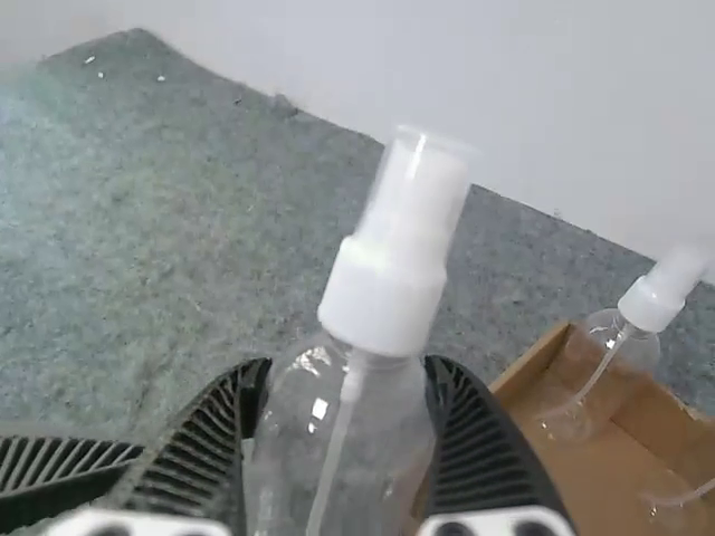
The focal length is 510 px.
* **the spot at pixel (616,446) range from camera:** 39 centimeters
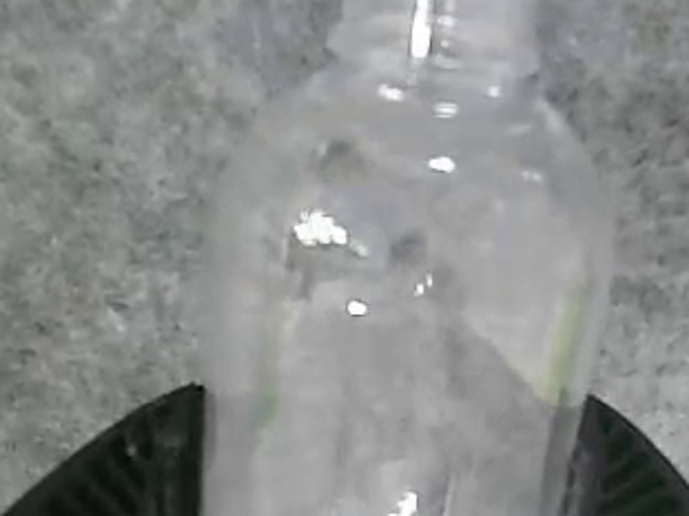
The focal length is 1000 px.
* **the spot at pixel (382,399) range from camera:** 14 centimeters
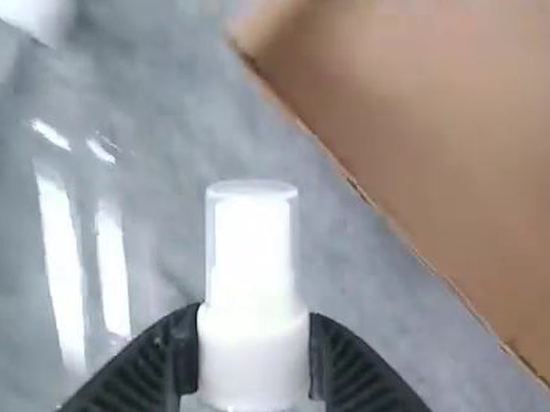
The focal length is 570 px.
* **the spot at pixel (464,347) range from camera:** 23 centimeters
